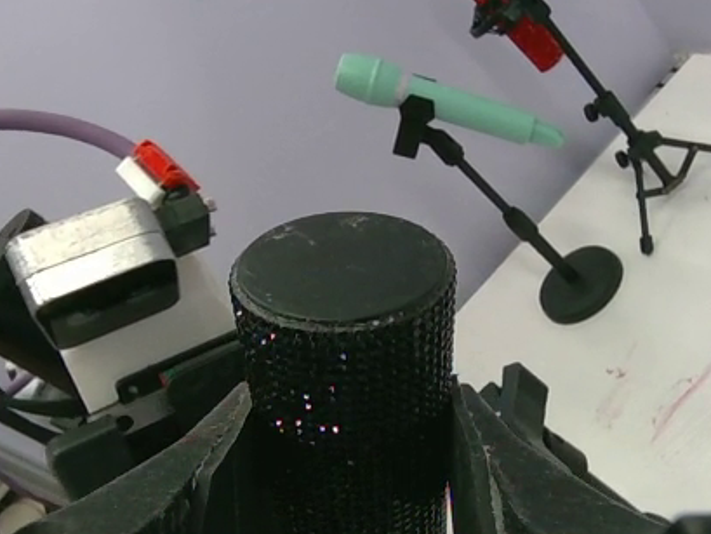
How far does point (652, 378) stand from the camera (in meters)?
0.669

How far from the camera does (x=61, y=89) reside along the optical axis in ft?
2.647

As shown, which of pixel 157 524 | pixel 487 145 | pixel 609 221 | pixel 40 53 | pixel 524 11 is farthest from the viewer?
pixel 487 145

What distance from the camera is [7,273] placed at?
0.822ft

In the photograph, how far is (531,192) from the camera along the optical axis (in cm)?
101.4

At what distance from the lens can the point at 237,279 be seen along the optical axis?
114mm

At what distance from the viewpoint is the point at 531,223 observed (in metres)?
0.771

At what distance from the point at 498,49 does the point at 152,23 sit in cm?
44.5

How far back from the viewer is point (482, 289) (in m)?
0.980

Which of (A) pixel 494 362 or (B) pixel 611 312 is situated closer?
(B) pixel 611 312

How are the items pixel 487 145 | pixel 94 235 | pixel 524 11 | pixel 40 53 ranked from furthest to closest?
pixel 487 145 > pixel 40 53 > pixel 524 11 > pixel 94 235

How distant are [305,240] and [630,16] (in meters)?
0.999

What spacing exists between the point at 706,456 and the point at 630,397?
4.25 inches

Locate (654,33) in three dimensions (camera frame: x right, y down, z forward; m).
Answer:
(0.437, -0.340, 0.986)

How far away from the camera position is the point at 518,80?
95.2 centimetres

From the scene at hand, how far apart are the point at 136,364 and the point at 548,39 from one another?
66.6 cm

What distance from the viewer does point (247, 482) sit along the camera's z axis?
10.6cm

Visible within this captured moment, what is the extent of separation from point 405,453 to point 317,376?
0.89 inches

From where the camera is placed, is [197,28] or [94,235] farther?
[197,28]

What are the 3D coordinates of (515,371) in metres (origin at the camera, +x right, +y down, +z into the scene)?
(0.086, 0.056, 0.361)

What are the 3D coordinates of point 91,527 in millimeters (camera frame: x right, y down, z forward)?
(-28, 27, 71)

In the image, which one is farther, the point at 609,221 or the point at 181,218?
the point at 609,221

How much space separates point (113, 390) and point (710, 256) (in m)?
0.667
